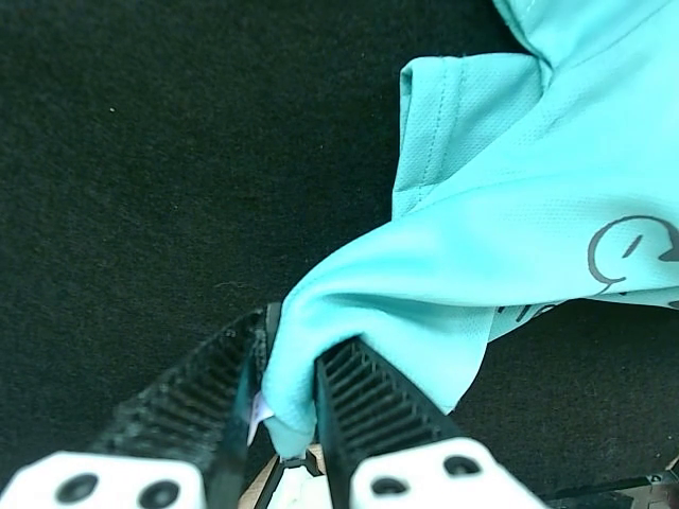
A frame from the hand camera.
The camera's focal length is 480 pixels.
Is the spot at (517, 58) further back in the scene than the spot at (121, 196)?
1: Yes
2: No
2

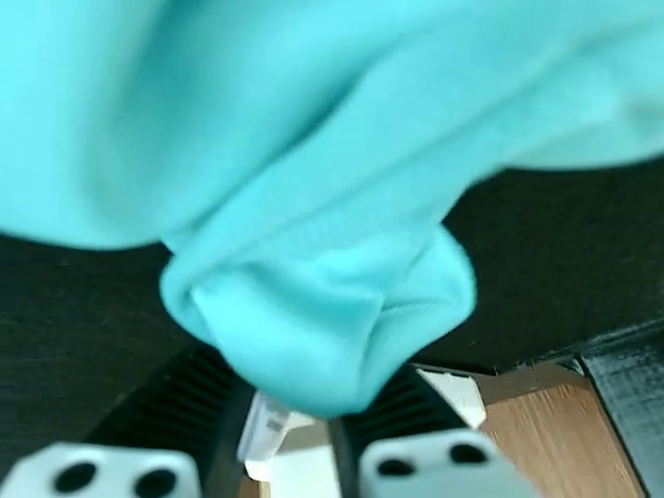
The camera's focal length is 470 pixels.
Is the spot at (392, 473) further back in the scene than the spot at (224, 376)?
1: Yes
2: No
2

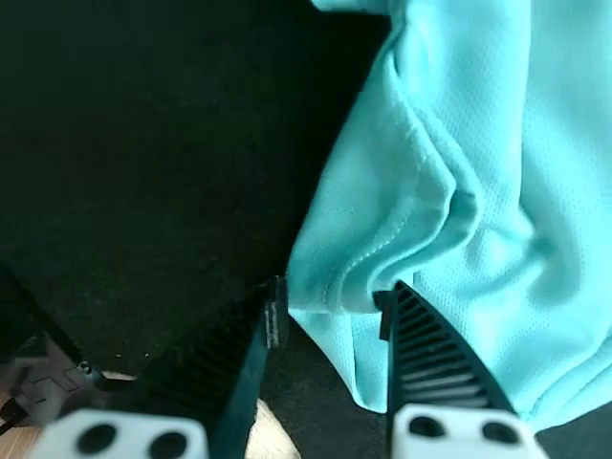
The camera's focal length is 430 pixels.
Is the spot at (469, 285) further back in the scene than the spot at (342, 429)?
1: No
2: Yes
1

